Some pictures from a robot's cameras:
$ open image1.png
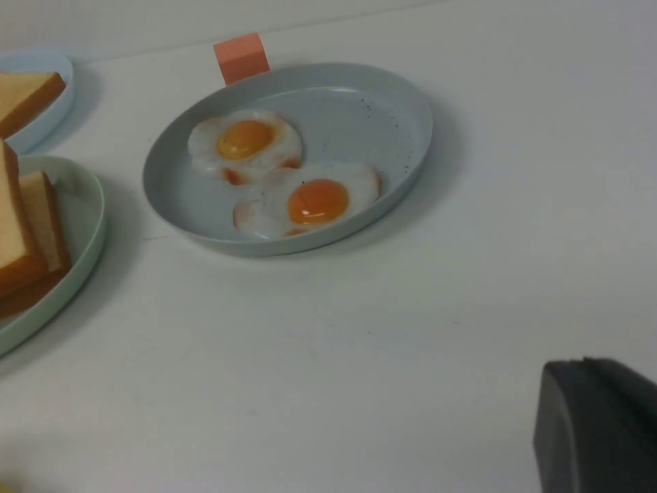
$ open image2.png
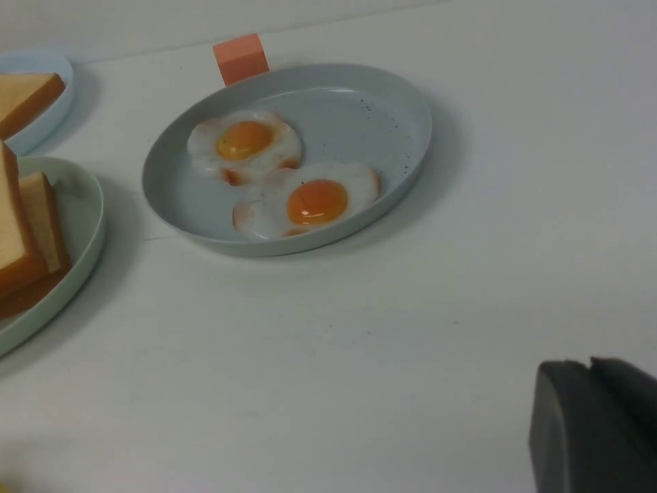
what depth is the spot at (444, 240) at The camera is 33.6 cm from the spot at (444, 240).
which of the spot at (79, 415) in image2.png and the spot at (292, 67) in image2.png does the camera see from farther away The spot at (292, 67) in image2.png, by depth.
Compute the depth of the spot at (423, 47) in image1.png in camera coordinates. It's about 49.0 cm away.
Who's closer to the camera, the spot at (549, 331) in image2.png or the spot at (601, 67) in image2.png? That would be the spot at (549, 331) in image2.png.
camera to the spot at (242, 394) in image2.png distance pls Around 29.0 cm.
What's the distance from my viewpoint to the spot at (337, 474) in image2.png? The spot at (337, 474) in image2.png sits about 25.3 cm away.
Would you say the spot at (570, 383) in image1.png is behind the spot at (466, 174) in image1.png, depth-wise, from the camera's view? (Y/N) N.
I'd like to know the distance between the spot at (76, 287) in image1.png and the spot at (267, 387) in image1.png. The distance is about 13.7 cm.
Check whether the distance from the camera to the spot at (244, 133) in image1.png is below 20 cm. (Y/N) N.
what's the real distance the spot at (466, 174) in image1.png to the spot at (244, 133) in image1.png Roughly 15.4 cm in a straight line.
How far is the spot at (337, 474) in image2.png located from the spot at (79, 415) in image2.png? roughly 13.3 cm
